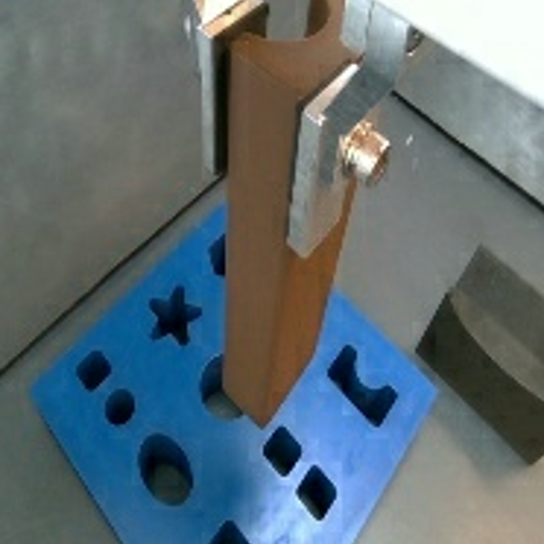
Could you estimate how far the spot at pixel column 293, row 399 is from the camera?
35.6 centimeters
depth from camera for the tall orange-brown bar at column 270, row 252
16.0 centimeters
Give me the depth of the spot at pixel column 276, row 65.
12.5 centimeters
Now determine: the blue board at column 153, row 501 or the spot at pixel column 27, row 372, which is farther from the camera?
The spot at pixel column 27, row 372
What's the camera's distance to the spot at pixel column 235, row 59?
13.0 centimeters
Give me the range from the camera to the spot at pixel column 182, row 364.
35.8 centimeters
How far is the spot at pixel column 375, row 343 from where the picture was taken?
38.8 centimeters
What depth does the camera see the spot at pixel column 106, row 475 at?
31.2 centimeters
